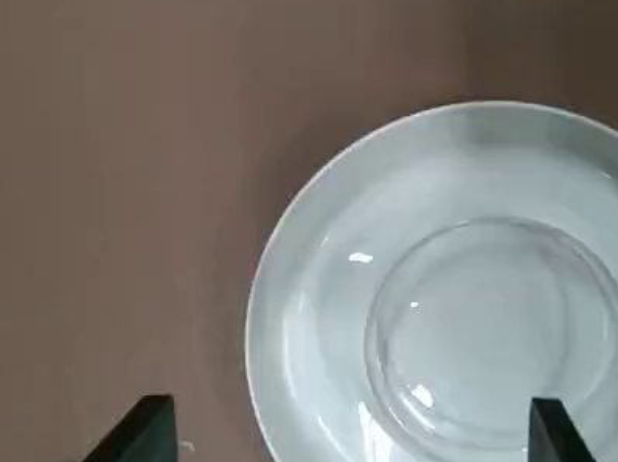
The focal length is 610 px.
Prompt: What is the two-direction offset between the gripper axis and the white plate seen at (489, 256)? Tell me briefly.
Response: You'd move 0.046 meters right and 0.023 meters up.

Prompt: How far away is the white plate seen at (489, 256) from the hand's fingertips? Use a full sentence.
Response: The separation between the fingertips and the white plate seen at (489, 256) measures 0.097 meters.

